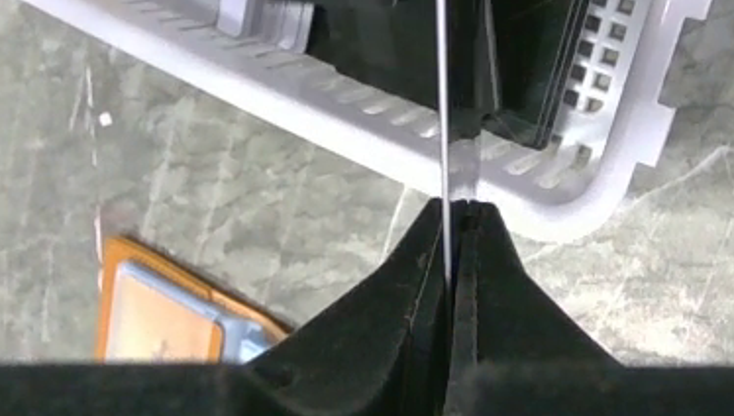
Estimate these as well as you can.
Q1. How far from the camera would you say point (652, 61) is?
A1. Close to 182 millimeters.

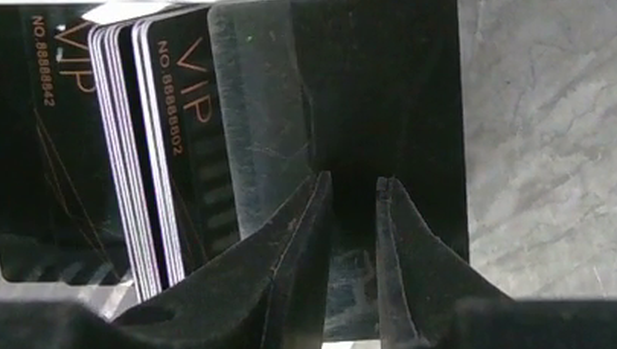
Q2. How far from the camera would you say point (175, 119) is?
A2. Close to 143 millimeters.

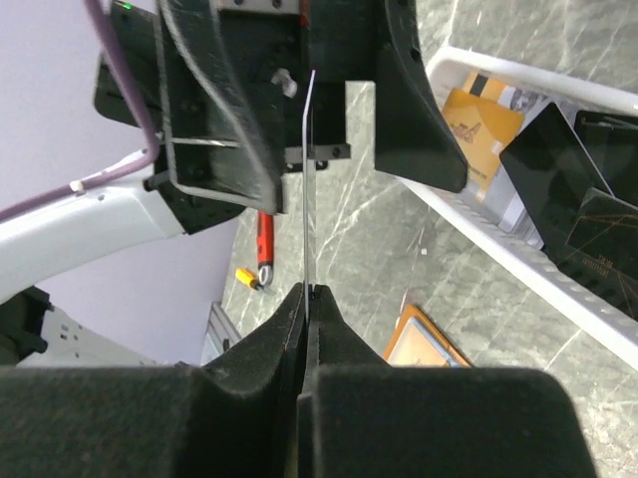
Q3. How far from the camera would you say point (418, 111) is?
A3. Close to 210 millimeters.

